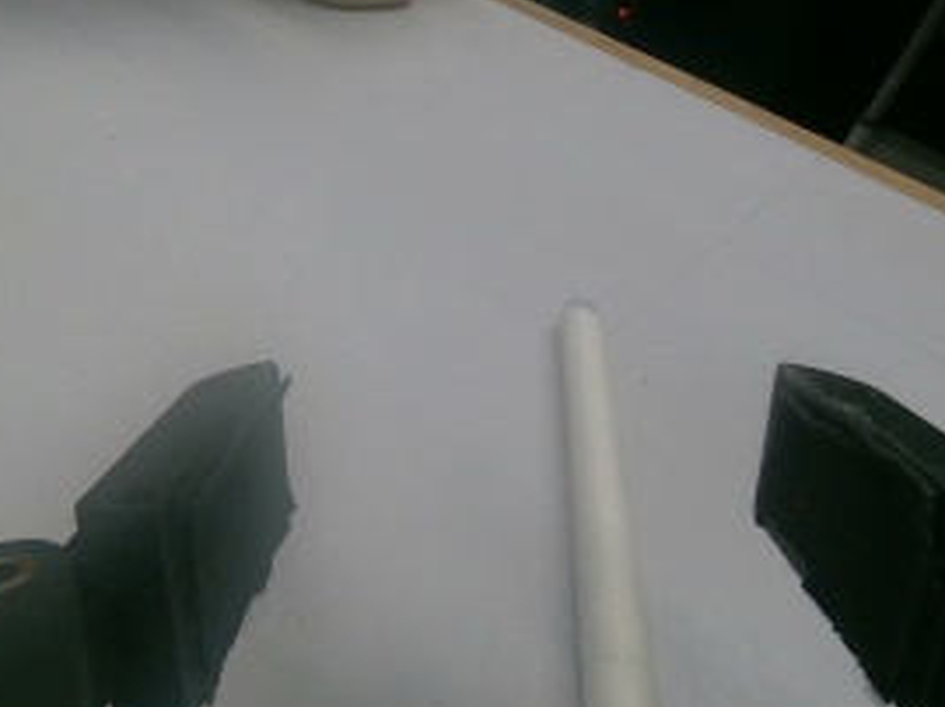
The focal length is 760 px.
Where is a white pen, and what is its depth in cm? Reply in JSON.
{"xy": [607, 586], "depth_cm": 15.4}
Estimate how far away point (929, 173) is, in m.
1.48
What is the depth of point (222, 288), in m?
0.21
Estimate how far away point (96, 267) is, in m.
0.21
